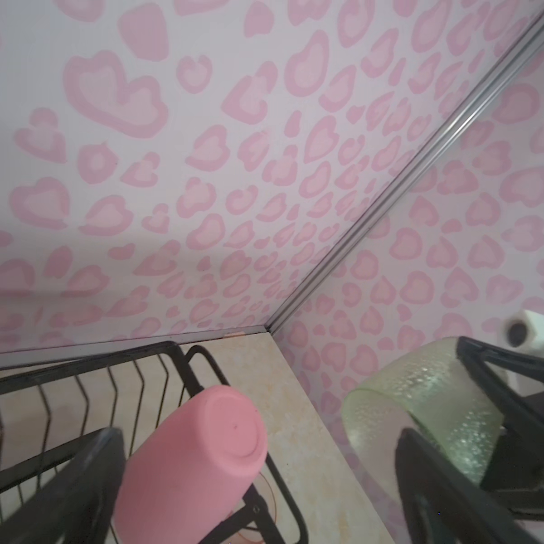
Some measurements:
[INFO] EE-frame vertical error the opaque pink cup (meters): 0.089 down
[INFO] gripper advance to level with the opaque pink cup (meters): 0.051
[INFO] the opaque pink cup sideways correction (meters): 0.035 to the left
